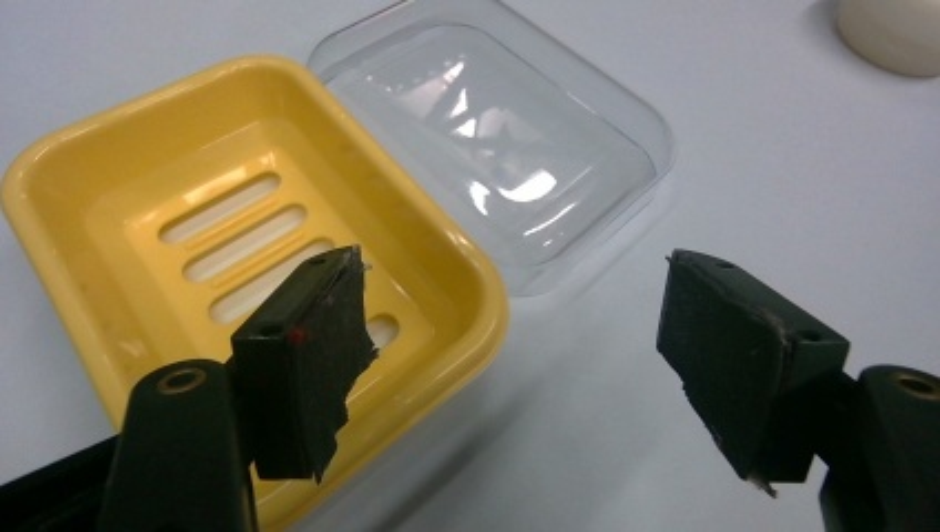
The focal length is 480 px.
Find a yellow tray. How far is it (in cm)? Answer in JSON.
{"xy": [174, 200], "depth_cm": 16.1}
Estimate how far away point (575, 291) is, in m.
0.17
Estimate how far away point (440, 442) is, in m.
0.14
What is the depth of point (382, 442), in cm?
11.0
